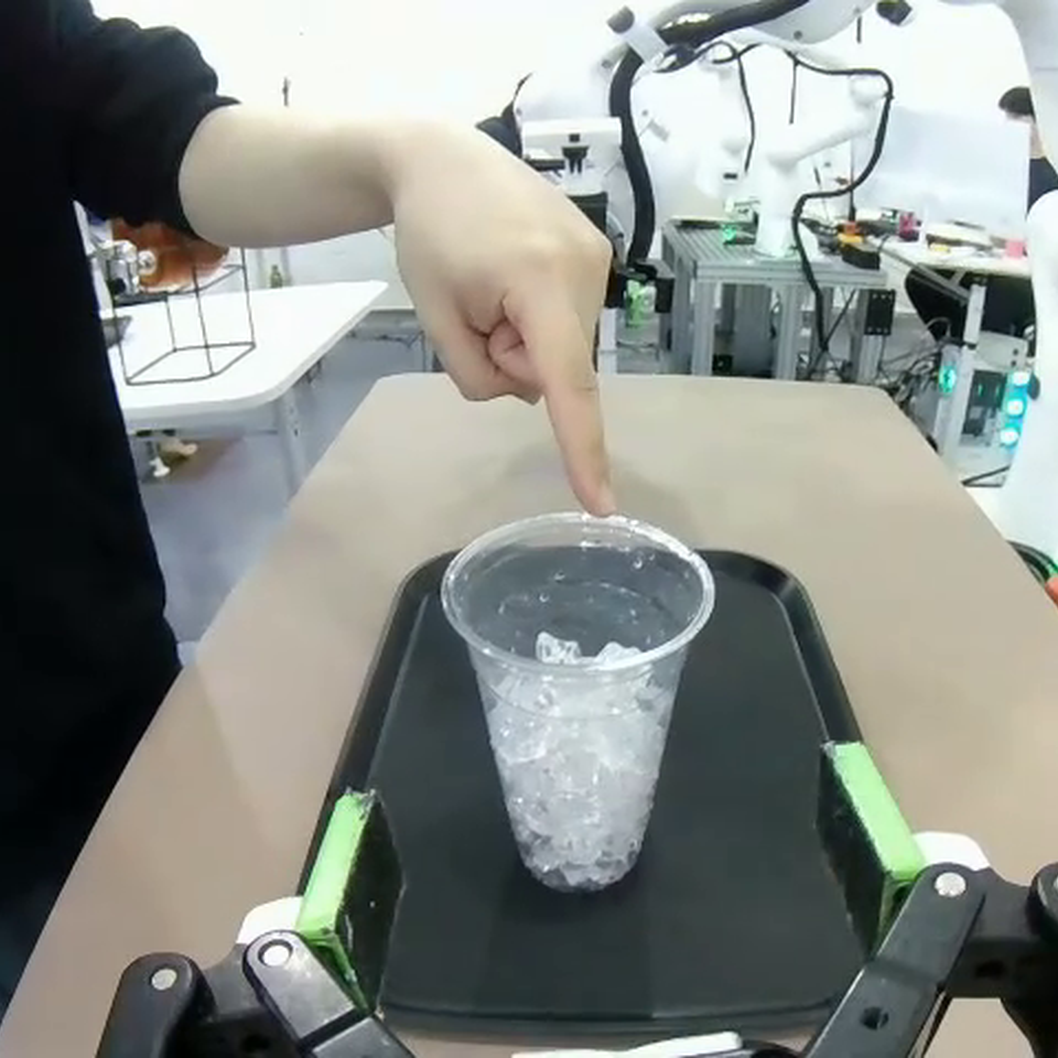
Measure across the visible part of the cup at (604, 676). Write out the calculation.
Physical size ~ 13.1 cm
Edge pixels: (554, 514), (648, 819)
Size in the image = sqrt((648 - 554)**2 + (819 - 514)**2) = 319 px
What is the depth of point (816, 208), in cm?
262.1
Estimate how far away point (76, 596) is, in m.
0.420
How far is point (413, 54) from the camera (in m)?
3.119
